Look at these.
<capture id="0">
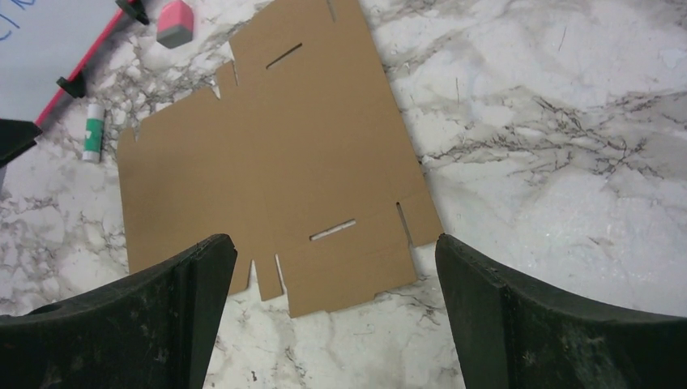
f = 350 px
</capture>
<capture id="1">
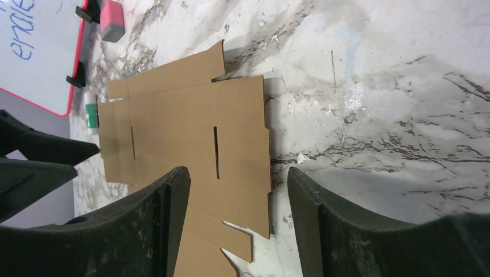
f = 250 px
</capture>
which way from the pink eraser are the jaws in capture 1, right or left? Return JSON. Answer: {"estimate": "right"}
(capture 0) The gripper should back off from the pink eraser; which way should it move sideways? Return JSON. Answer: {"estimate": "right"}
